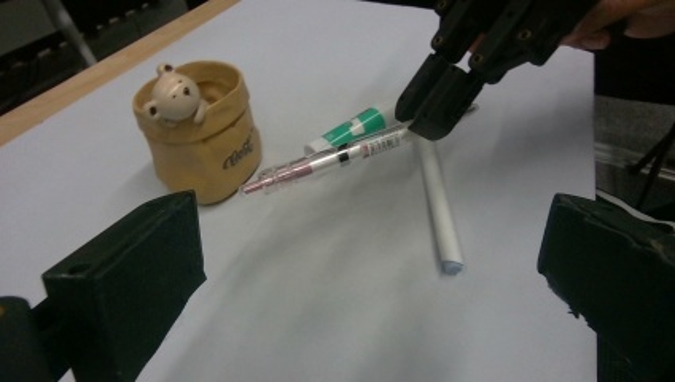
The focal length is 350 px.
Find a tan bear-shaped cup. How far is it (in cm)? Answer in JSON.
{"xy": [193, 115], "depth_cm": 21.2}
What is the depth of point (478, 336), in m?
0.19
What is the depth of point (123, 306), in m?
0.06
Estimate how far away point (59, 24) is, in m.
1.40
